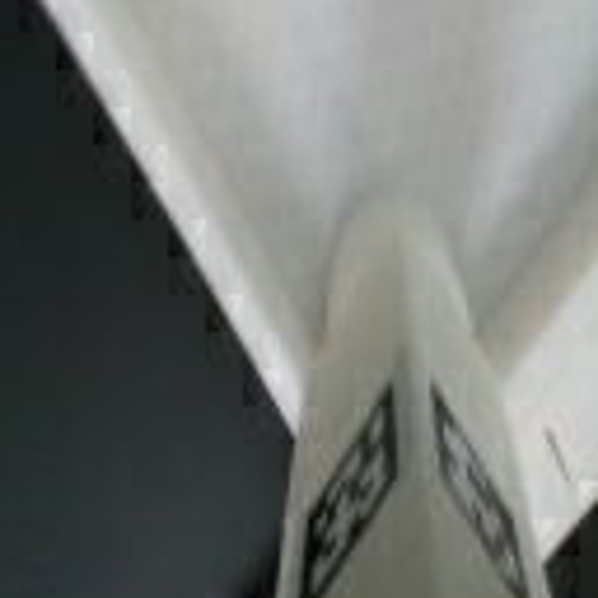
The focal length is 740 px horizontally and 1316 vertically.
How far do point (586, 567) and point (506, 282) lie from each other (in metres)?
0.056

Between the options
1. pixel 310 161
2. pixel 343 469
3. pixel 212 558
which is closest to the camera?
pixel 343 469

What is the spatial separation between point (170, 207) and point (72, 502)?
0.069m

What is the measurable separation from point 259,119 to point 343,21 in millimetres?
25

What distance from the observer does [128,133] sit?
16.1 centimetres

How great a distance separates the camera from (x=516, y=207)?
0.615 feet

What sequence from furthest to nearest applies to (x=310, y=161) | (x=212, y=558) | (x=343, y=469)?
(x=212, y=558)
(x=310, y=161)
(x=343, y=469)

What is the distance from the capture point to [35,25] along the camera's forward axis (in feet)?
0.606

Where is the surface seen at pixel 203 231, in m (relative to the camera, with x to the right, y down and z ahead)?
(-0.021, -0.008, 0.165)

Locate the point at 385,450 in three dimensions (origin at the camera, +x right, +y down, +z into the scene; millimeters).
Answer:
(12, 12, 104)

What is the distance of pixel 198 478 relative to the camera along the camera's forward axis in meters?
0.204

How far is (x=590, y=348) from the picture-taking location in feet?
0.541

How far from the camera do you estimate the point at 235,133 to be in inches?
7.34

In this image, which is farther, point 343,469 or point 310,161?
point 310,161

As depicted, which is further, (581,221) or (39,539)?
(39,539)

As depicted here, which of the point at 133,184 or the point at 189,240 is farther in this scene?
the point at 133,184

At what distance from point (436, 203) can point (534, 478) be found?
0.047 meters

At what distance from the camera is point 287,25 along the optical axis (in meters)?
0.182

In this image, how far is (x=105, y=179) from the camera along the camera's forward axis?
0.626 feet

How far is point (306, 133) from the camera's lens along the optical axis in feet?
0.610

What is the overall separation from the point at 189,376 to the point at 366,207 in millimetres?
54

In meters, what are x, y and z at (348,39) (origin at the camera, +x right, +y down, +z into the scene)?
(0.012, -0.036, 0.182)
